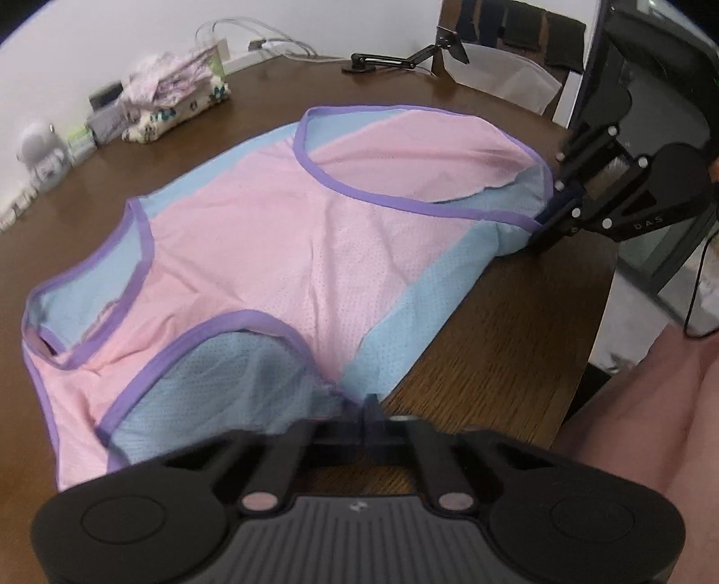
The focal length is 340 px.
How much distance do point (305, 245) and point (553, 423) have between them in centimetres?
18.9

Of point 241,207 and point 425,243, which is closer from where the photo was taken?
point 425,243

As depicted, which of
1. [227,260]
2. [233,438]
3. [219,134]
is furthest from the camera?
[219,134]

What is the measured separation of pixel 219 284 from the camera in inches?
7.94

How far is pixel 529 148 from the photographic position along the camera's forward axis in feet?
0.99

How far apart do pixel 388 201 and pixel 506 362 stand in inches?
5.70

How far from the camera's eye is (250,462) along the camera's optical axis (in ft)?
0.26

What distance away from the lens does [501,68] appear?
20.94 inches

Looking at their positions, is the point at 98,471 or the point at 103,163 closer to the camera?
the point at 98,471

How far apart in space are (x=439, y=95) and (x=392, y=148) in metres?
0.20

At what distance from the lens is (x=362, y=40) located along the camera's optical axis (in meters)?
0.73

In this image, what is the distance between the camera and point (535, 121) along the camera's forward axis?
0.35 meters

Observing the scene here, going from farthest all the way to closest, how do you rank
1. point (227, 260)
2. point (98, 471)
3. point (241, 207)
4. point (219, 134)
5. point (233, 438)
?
point (219, 134)
point (241, 207)
point (227, 260)
point (98, 471)
point (233, 438)

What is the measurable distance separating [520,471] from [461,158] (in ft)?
0.97

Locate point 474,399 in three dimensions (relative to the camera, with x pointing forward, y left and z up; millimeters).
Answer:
(166, -60, -39)

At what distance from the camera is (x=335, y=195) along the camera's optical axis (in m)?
0.25

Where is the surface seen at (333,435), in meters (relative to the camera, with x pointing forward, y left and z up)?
(0.105, 0.008, -0.036)

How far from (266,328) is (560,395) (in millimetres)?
171

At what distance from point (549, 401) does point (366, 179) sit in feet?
0.70

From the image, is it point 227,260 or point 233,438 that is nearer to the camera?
point 233,438

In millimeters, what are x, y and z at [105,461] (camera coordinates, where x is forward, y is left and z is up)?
(134, 140, -75)

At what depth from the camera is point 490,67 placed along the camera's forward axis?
54.5cm

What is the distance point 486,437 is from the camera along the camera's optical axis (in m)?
0.09
